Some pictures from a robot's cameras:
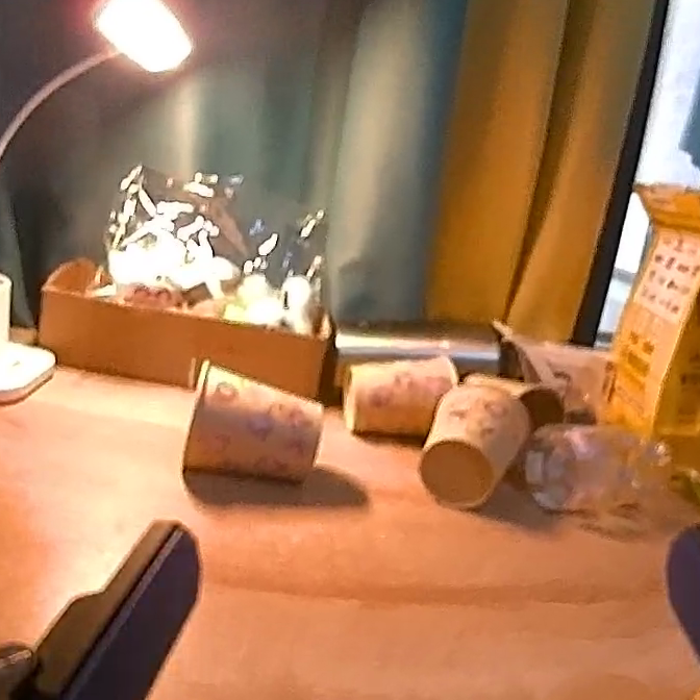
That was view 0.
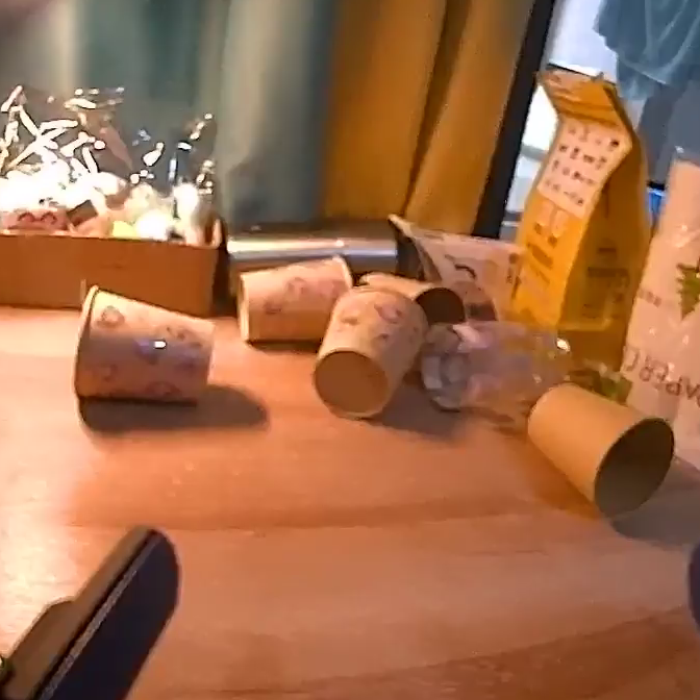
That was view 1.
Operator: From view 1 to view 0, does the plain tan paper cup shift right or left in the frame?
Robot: left
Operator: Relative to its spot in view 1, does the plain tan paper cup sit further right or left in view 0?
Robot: left
